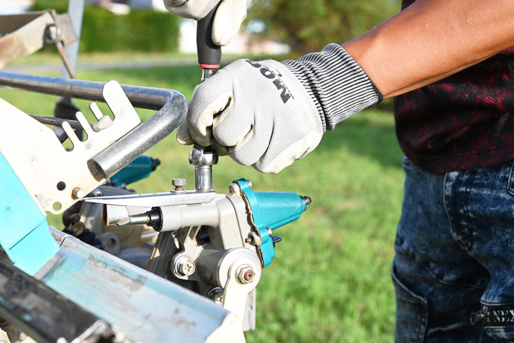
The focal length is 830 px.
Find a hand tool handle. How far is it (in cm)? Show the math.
Location: (207, 42)
Edges: (206, 15), (209, 68)
Size in the image = √((209 - 206)² + (68 - 15)²) = 53 px
Physical size ≈ 5.0 cm
Distance from the camera = focal length · physical size / size in the image = 830 · 5.0 / 53 = 78.3 cm
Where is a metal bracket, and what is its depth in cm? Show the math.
Location: (155, 199)
Edges: (84, 199), (215, 196)
Size in the image = √((215 - 84)² + (199 - 196)²) = 131 px
Physical size ≈ 11.4 cm
Distance from the camera = focal length · physical size / size in the image = 830 · 11.4 / 131 = 72.2 cm
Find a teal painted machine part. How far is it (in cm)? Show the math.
Location: (271, 213)
Edges: (270, 192), (270, 262)
Size in the image = 262 - 192 = 70 px
Physical size ≈ 6.8 cm
Distance from the camera = focal length · physical size / size in the image = 830 · 6.8 / 70 = 80.6 cm
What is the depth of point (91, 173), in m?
0.67
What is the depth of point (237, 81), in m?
0.74
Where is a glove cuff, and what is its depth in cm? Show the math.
Location: (335, 83)
Edges: (301, 56), (364, 108)
Size in the image = √((364 - 301)² + (108 - 56)²) = 82 px
Physical size ≈ 7.5 cm
Distance from the camera = focal length · physical size / size in the image = 830 · 7.5 / 82 = 75.9 cm
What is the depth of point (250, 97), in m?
0.74
